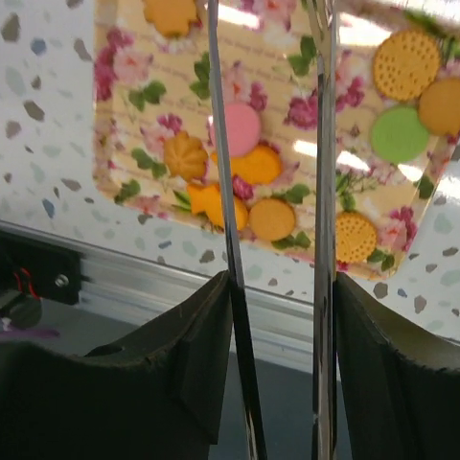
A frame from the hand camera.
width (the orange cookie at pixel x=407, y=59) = 0.05 m
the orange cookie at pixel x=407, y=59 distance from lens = 0.27 m
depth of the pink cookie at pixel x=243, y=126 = 0.30 m
